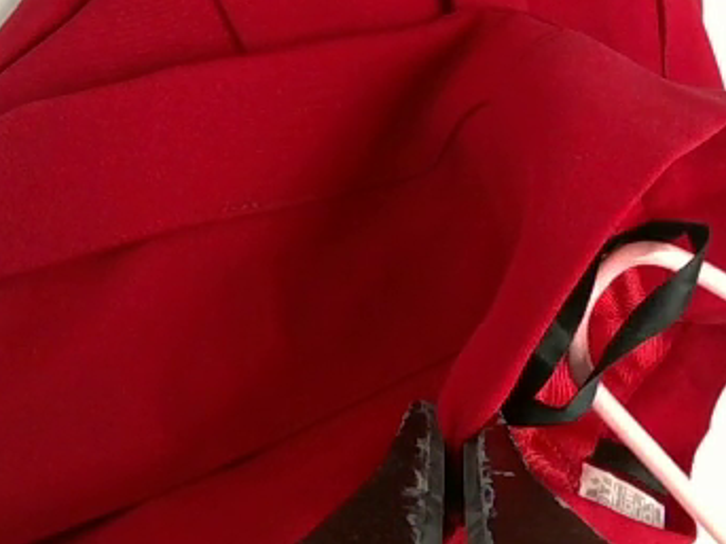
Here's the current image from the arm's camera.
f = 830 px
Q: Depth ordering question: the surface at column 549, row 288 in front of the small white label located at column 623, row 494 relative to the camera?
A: Yes
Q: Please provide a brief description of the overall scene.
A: A piece of red fabric, apparently a garment, fills most of the view and lies in loose folds. On the right, a pale pink hooked rod, resembling part of a hanger, is accompanied by a loop of black ribbon, with a small white label below. Dark, worn gripper fingers reach in from the bottom edge at the fabric.
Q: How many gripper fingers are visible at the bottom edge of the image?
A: Two gripper fingers are visible.
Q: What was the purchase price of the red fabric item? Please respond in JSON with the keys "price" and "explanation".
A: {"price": null, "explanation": "The purchase price cannot be determined from the photo."}
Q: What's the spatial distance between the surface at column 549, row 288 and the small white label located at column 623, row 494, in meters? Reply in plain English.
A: A string stretched from the surface at column 549, row 288 to the small white label located at column 623, row 494 would measure 0.162 meters.
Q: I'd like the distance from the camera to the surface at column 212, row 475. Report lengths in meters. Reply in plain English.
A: In camera coordinates, the surface at column 212, row 475 has a depth of 0.185 meters.
